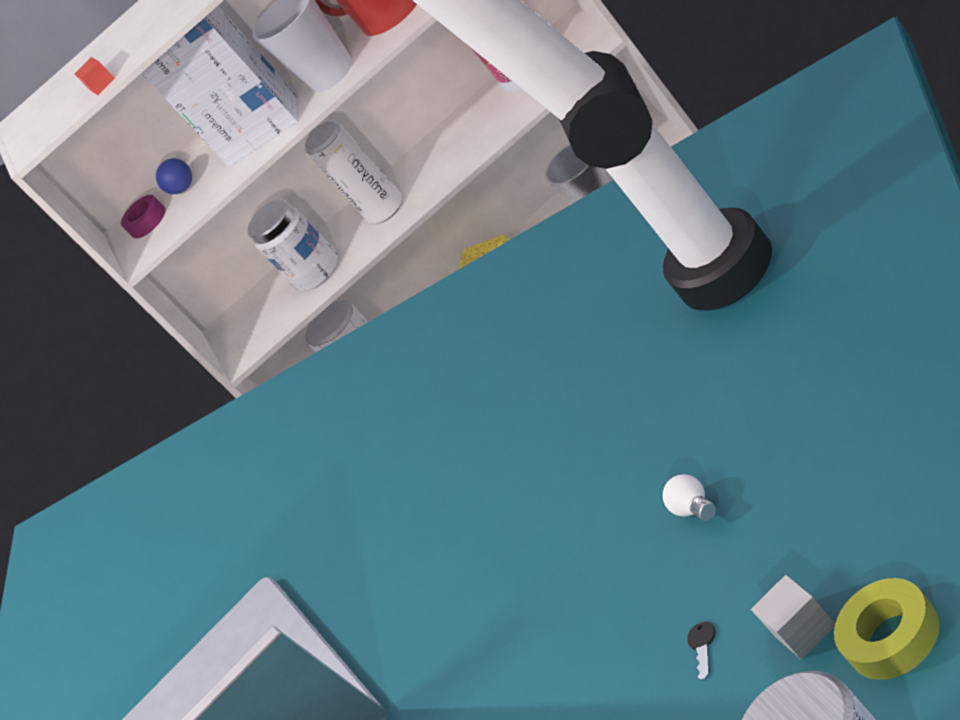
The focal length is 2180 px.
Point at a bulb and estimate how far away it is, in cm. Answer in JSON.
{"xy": [687, 498], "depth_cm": 151.1}
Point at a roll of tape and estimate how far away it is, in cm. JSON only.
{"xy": [897, 645], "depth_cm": 131.7}
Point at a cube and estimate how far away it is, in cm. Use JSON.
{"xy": [793, 616], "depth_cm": 136.7}
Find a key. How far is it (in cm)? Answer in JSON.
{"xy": [701, 645], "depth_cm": 143.9}
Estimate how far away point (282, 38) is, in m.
2.46
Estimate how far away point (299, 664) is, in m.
1.43
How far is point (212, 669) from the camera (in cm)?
173.1
